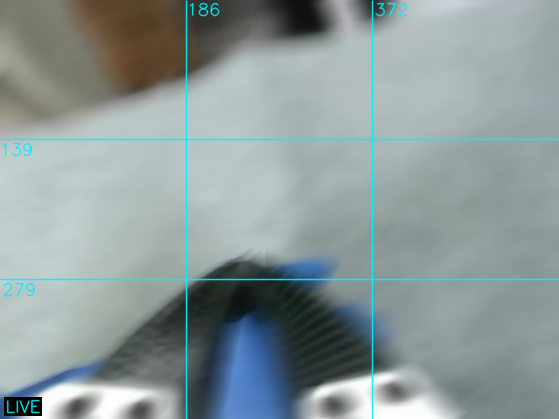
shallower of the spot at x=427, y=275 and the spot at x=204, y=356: The spot at x=204, y=356.
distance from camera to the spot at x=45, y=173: 364 mm.
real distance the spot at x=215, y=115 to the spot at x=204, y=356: 277 mm.
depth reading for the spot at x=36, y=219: 352 mm.
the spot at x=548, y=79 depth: 293 mm.
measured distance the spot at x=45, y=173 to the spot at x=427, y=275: 337 mm.
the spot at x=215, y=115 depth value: 342 mm.
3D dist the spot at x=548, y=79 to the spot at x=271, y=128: 210 mm.
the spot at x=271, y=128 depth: 327 mm.
